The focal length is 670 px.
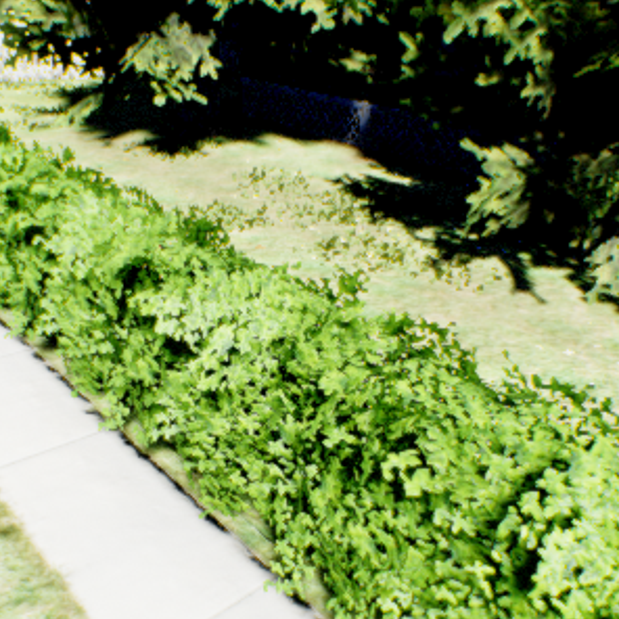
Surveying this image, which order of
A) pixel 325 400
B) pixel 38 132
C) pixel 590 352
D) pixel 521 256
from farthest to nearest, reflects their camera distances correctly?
pixel 38 132 > pixel 521 256 > pixel 590 352 > pixel 325 400

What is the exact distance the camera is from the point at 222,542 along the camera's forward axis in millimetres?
4603

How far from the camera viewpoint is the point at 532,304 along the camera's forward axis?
9454mm

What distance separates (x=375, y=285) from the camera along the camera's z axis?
961cm

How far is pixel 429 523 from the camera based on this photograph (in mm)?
3364

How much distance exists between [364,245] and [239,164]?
5.62 m

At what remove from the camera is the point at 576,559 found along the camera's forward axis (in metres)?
2.67

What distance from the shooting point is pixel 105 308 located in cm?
541

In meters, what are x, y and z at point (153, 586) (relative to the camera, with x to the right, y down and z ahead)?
(-1.04, 1.85, 4.17)

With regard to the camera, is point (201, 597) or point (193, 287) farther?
point (193, 287)

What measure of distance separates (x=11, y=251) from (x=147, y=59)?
27.5 ft

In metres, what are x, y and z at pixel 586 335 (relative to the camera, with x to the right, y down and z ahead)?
(3.41, 0.39, 8.66)

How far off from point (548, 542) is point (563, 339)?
6.17 metres

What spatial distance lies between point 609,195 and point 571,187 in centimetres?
86

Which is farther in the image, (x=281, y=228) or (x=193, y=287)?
(x=281, y=228)

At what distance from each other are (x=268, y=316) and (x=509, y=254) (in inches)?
312

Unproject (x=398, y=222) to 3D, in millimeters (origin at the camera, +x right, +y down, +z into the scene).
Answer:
(1534, -1455, 12436)

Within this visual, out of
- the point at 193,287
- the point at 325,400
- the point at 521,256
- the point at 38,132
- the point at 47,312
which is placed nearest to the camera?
the point at 325,400

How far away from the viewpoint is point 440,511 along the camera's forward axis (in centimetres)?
307

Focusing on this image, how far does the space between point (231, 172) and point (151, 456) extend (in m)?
10.3

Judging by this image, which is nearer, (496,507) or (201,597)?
(496,507)

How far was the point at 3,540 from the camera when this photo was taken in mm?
4383

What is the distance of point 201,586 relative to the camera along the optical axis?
421 centimetres
